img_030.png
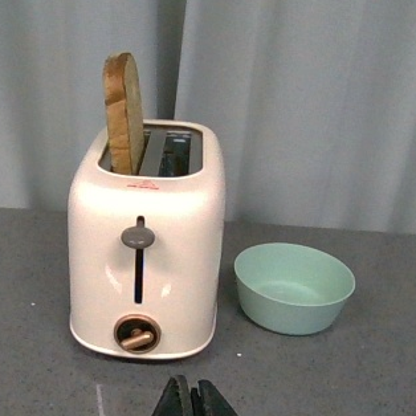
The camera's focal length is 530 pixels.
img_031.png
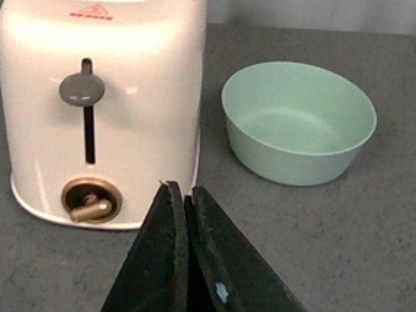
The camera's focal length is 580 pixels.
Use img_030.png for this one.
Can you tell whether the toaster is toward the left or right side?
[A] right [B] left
[B] left
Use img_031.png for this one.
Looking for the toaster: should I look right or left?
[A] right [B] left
[B] left
